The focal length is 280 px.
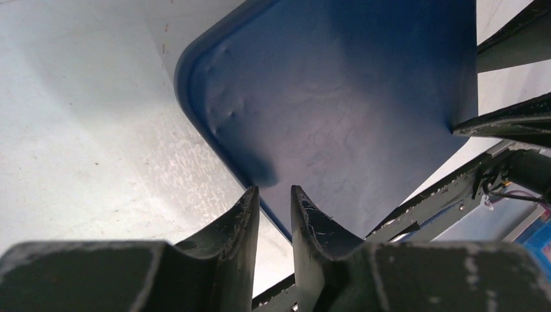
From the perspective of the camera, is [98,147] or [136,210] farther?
[136,210]

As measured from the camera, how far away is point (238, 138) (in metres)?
0.135

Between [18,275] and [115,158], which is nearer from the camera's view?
[18,275]

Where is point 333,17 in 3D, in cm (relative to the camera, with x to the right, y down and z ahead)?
(2.7, -6.8, 13.6)

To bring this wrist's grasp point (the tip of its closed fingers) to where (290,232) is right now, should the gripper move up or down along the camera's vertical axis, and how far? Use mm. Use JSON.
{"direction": "down", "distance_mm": 30}

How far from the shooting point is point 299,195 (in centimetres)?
13.1

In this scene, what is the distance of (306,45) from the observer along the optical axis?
134 mm

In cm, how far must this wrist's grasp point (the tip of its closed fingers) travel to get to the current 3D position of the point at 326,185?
4.2

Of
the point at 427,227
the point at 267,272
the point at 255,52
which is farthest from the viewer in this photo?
the point at 427,227

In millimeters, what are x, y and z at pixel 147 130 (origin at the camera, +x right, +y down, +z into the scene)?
(-81, -16, 174)

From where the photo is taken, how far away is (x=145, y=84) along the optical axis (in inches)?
6.38

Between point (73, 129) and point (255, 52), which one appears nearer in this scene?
point (255, 52)

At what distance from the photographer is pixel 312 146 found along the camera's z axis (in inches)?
6.22

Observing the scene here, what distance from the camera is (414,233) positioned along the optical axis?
0.433 meters

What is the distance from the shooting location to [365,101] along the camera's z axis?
16.4cm

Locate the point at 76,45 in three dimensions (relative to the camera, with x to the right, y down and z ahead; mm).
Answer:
(-101, -56, 139)

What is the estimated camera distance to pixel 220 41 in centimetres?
11.7

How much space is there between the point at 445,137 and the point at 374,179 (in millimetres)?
73

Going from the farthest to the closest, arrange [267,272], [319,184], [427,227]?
[427,227], [267,272], [319,184]

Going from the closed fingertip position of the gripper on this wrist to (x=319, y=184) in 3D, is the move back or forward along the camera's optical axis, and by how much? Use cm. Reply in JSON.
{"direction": "forward", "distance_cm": 2.2}

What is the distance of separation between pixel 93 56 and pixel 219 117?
0.260 feet

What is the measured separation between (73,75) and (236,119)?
91 millimetres

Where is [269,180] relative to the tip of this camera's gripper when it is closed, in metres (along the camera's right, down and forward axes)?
(-0.002, -0.005, 0.003)

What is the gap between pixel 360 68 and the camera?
15.4 cm

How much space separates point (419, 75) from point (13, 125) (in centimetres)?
23.0

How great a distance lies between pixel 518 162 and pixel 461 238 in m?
0.184

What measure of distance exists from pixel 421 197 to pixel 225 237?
0.394 m
